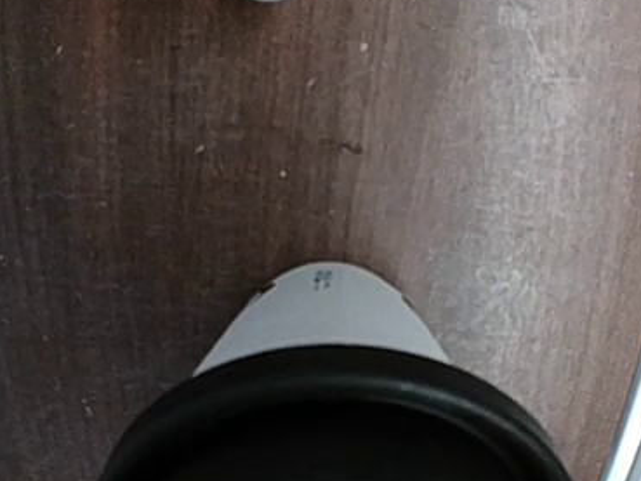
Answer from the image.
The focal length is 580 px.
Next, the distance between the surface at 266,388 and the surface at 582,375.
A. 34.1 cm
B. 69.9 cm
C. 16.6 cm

C

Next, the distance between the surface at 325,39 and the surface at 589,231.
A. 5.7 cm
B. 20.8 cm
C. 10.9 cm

C

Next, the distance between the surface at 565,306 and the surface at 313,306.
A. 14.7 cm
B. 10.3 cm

B

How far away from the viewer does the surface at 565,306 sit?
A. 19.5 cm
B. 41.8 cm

A

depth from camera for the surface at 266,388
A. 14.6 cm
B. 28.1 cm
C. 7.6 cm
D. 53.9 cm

C

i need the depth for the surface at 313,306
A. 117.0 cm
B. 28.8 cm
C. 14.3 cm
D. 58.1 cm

C

